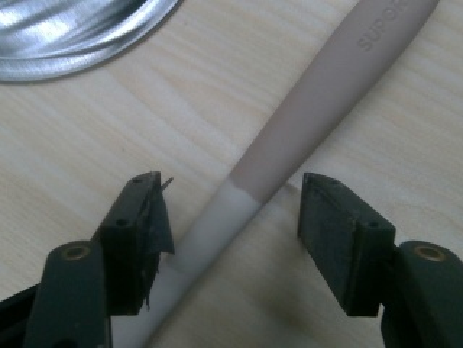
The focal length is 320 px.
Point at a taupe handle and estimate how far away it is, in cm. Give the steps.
Pixel: (378, 29)
Endpoints: (307, 68), (353, 106)
Apparent size = sqrt((353 - 307)^2 + (106 - 68)^2) = 60 px
Real size ≈ 2.1 cm
Distance from the camera = focal length * real size / apparent size = 320 * 2.1 / 60 = 11.2 cm
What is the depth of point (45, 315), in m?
0.048
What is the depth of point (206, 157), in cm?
12.1
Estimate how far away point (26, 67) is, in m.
0.126
